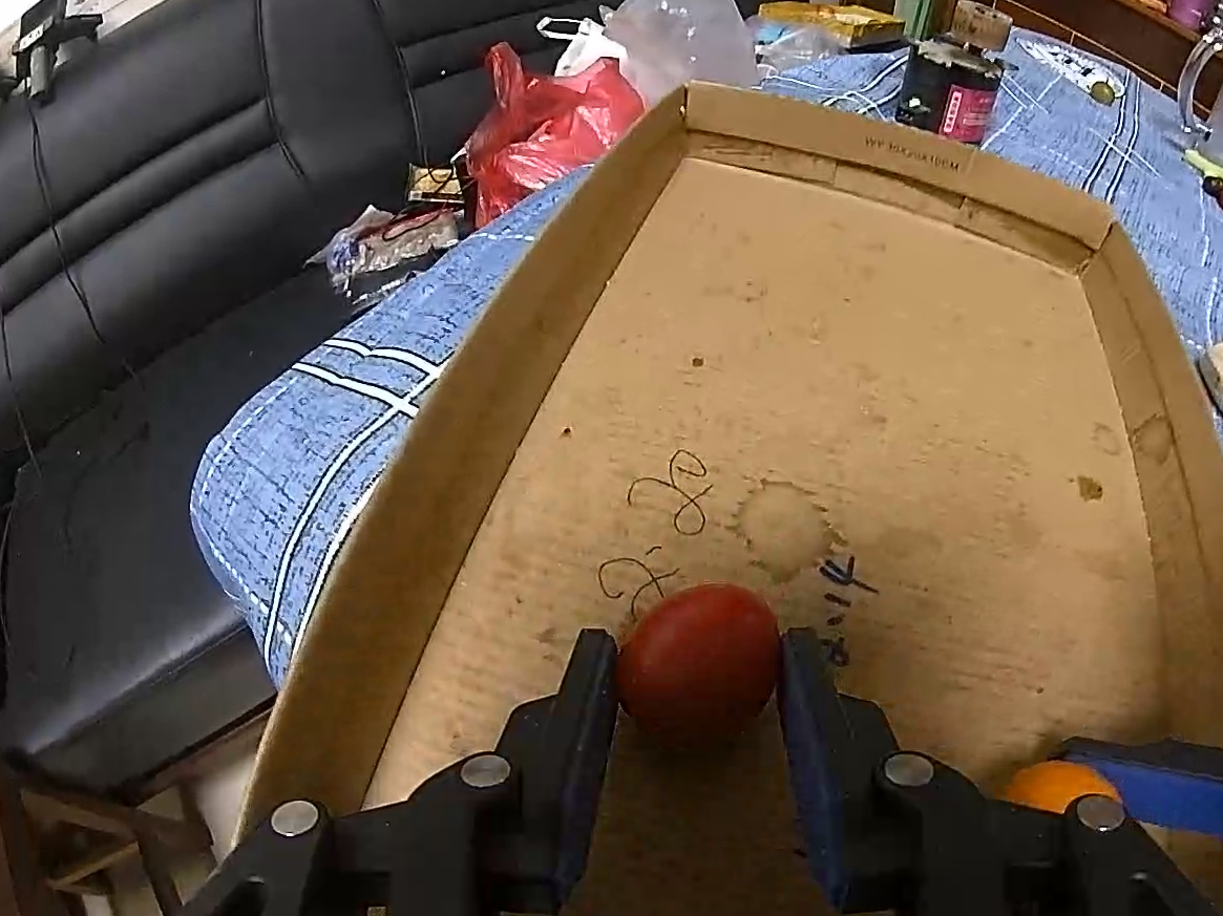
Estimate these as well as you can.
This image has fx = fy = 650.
If you stood where the camera is, facing the same way, which way, right or left, would you turn your head to look straight at the blue cloth located at 286,477?
left
After turning this image 90 degrees to the left, is the blue cloth located at 286,477 in the top or bottom half?
bottom
